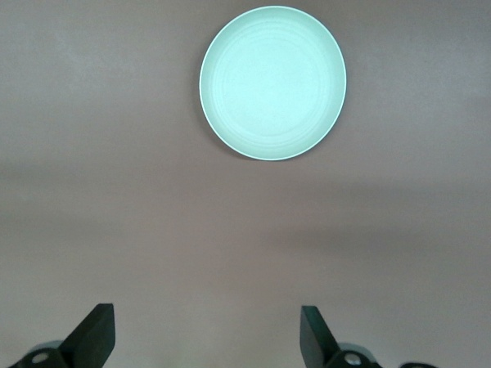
> wrist camera: gripper needs up or down to point at the green plate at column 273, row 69? Tell me briefly.
Up, as the camera sees it.
> depth of the green plate
Give it in millimetres. Tell me briefly.
Depth: 497 mm.
> From the jaws, how far left or right is the green plate? Give it in millimetres. Tell me briefly.
81 mm to the right, approximately.
